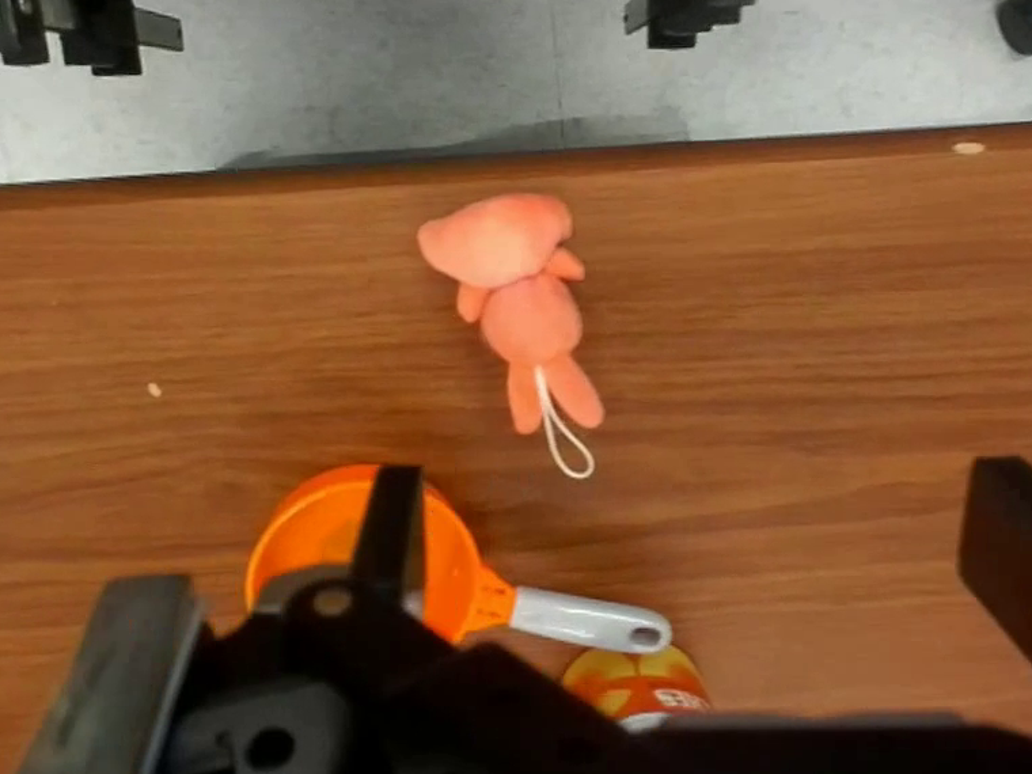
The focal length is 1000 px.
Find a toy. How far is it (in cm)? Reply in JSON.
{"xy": [493, 246], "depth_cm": 34.1}
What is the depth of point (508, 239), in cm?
34.0
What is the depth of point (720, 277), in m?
0.38
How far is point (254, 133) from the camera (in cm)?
107.5
